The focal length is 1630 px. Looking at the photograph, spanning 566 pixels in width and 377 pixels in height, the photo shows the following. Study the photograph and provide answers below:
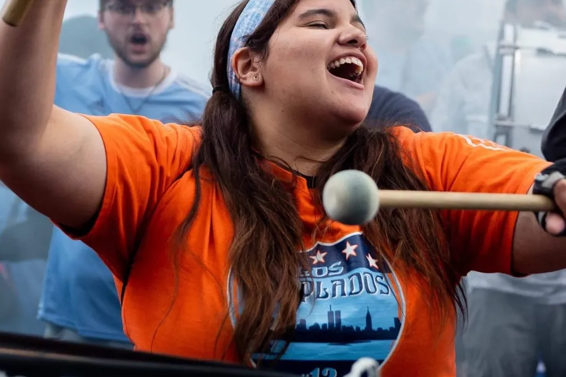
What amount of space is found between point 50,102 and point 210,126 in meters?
0.81

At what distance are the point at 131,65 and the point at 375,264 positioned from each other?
3.96 metres

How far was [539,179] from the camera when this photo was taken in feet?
8.02

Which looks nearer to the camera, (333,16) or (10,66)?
(10,66)

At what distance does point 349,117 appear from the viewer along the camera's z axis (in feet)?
10.2

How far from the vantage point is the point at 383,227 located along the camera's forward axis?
2.87 m

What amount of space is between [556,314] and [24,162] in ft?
14.4

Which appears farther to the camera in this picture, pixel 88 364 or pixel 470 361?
pixel 470 361

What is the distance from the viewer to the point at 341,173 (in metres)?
2.16

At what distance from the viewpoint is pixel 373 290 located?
2.70m

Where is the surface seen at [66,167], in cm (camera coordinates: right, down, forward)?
(-33, -3, 249)

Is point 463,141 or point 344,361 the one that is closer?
point 344,361

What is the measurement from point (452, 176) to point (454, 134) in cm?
22

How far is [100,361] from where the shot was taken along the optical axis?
2229 millimetres

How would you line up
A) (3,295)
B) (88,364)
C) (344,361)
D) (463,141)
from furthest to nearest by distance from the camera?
(3,295) → (463,141) → (344,361) → (88,364)

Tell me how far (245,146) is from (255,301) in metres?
0.58

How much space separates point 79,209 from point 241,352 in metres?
0.34

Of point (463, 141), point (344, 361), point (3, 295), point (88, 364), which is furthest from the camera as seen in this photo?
point (3, 295)

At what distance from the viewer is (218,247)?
9.06ft

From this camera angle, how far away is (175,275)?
107 inches

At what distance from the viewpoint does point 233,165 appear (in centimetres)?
299

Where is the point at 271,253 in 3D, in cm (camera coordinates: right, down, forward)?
(-2, 11, 275)

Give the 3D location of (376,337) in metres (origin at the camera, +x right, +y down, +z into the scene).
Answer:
(0.15, 0.24, 2.66)
